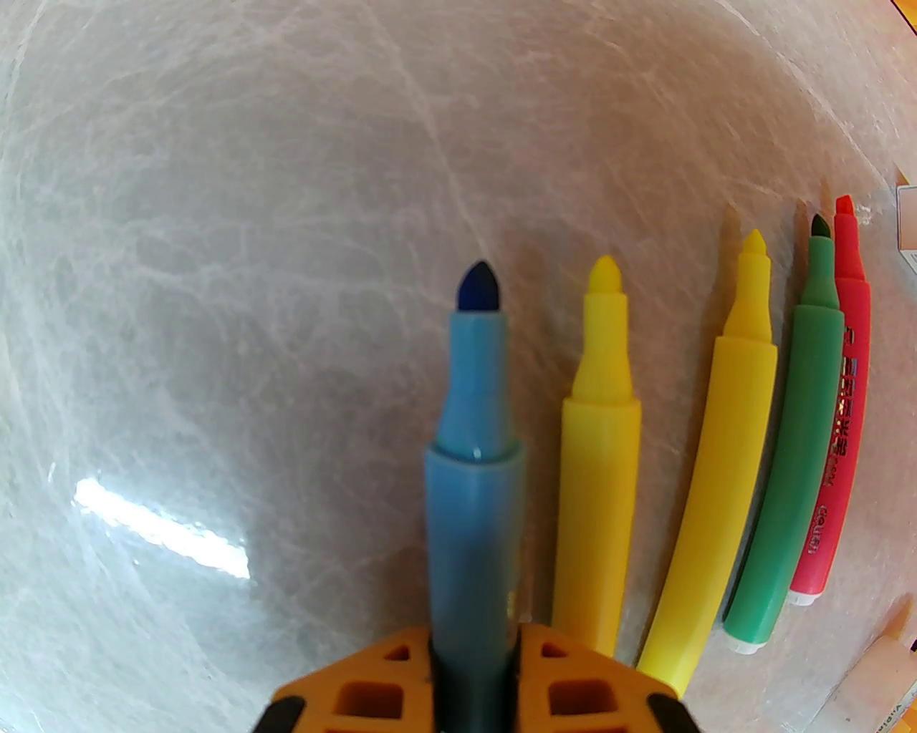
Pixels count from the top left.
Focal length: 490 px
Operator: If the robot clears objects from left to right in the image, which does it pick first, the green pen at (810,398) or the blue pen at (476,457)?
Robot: the blue pen
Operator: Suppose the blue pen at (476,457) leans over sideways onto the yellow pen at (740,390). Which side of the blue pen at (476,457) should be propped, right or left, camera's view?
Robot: right
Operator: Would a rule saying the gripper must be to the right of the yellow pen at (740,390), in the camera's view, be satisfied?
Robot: no
